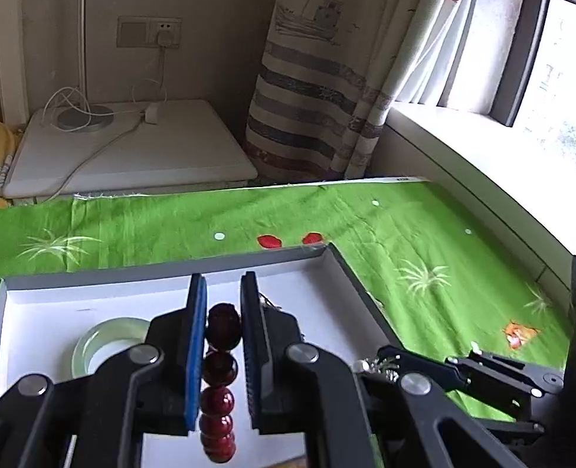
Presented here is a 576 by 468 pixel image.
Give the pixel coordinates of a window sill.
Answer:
(491,191)

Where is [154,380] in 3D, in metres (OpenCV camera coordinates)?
(-0.028, 0.033, 0.072)

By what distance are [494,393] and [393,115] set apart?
560mm

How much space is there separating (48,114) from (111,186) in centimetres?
38.4

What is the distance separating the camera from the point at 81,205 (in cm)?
34.1

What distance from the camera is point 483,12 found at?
0.603 m

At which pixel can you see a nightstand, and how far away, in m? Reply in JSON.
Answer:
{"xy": [131, 150], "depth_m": 0.713}

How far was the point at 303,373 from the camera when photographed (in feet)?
0.251

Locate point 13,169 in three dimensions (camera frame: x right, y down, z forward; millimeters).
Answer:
(-550, -121, 574)

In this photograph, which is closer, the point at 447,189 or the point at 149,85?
the point at 447,189

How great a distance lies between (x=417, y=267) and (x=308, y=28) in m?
0.558

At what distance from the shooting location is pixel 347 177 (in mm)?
680

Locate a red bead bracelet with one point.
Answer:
(220, 383)

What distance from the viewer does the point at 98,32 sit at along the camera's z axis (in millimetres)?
742

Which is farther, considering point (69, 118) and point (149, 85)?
point (149, 85)

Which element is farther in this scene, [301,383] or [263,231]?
[263,231]

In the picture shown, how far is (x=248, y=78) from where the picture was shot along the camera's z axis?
1.031 metres

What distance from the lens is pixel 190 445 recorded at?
7.89 inches

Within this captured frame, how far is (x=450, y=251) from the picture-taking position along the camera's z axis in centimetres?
43.1

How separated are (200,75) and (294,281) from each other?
0.840m
